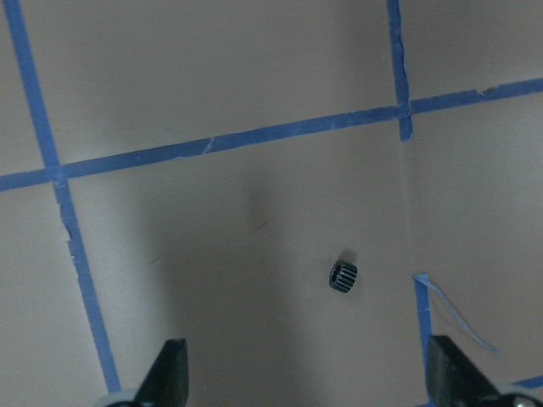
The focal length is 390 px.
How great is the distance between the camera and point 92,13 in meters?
0.251

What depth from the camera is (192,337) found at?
0.292 meters

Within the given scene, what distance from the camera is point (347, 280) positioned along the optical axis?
0.286 m

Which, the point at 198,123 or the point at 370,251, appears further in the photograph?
the point at 370,251

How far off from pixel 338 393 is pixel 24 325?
0.785 ft

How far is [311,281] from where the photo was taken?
0.293 meters

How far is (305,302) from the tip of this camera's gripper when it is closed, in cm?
13.7

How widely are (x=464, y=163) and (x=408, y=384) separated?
0.588 ft

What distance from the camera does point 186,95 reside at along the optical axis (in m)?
0.264

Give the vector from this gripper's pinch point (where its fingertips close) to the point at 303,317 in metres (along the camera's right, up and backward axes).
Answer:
(0.010, -0.028, -0.137)

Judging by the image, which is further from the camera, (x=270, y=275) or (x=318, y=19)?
(x=270, y=275)

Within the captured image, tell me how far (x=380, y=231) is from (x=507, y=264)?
107 millimetres

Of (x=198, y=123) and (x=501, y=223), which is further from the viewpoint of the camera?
(x=501, y=223)

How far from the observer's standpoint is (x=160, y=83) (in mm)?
261

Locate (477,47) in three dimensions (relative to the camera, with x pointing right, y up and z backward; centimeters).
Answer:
(14.3, 11.0, -27.5)

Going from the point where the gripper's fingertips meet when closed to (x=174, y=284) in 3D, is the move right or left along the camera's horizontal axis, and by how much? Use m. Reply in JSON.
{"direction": "left", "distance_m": 0.084}

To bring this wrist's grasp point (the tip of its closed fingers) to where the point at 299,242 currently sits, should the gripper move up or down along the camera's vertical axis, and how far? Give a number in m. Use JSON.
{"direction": "up", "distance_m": 0.030}

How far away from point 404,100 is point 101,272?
0.246 m

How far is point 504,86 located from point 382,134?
0.312 ft

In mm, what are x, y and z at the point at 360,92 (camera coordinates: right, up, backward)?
(60, 78, -273)

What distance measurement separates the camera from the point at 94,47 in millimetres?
254

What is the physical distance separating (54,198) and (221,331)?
5.91 inches

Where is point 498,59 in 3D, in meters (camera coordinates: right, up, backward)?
(0.159, 0.103, -0.278)

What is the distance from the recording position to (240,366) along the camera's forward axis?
0.983ft

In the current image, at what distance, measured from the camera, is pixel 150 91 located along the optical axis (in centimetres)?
26.1
